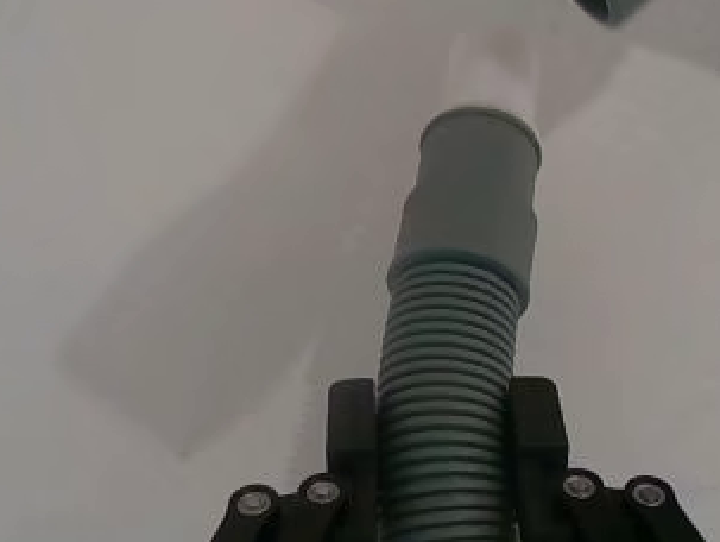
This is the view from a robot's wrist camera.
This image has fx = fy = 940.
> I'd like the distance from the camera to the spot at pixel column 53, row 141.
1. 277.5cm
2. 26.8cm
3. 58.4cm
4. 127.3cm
2.
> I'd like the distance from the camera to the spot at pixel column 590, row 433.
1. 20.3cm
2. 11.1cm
1.
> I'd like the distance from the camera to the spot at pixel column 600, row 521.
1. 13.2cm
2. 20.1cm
1.
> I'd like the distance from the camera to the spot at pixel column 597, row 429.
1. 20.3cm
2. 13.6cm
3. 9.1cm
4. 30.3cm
1.
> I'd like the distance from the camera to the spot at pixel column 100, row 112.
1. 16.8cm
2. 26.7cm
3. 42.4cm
2.
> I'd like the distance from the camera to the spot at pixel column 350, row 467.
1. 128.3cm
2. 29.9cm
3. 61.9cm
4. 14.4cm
4.
